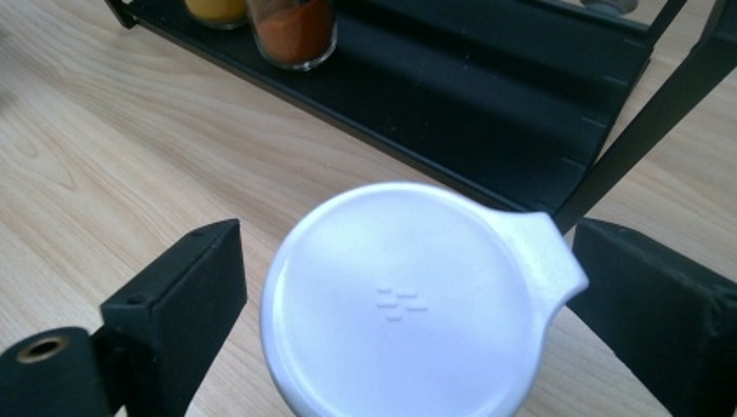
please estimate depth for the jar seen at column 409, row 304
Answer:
It's about 79 mm away.
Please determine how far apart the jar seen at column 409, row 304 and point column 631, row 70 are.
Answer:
Looks like 287 mm.
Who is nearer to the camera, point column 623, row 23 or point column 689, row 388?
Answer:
Point column 689, row 388 is nearer.
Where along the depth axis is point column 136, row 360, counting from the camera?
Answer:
Roughly 60 mm.
